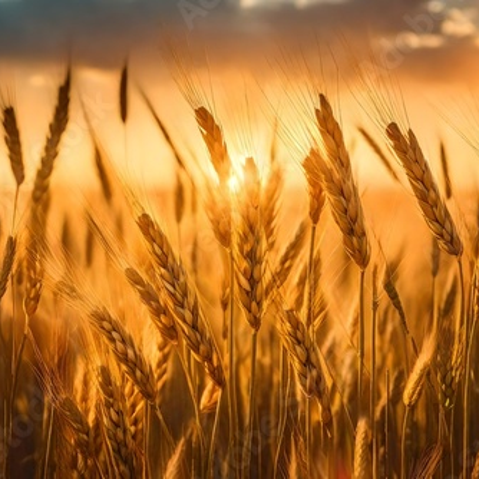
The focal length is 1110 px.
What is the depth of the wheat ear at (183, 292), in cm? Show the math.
Edge pixels: (147, 213), (216, 385)
Physical span ≈ 9.2 cm
Apparent span = sqrt((216 - 147)^2 + (385 - 213)^2) = 185 px
Depth = focal length * physical span / apparent span = 1110 * 9.2 / 185 = 55.2 cm
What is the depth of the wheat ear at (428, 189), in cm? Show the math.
Edge pixels: (394, 121), (456, 257)
Physical span ≈ 8.0 cm
Apparent span = sqrt((456 - 394)^2 + (257 - 121)^2) = 149 px
Depth = focal length * physical span / apparent span = 1110 * 8.0 / 149 = 59.6 cm
